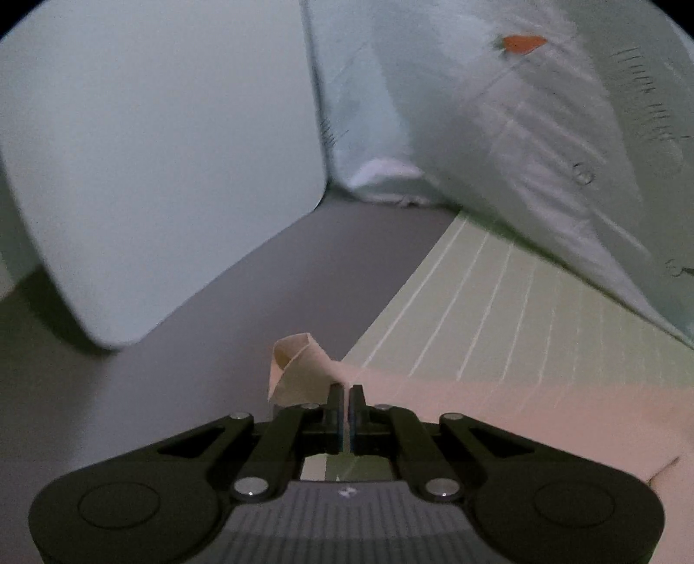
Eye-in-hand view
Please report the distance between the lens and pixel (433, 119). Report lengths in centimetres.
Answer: That's 36.2 centimetres.
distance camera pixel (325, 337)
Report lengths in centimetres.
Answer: Depth: 29.0 centimetres.
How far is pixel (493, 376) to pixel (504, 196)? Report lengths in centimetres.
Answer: Roughly 24.9 centimetres in a straight line.
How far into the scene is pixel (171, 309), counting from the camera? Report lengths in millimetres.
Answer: 301 millimetres, roughly.
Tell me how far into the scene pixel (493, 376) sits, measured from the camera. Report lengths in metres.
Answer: Pixel (493, 376) sits about 0.263 metres away.
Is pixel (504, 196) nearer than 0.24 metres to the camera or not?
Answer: no
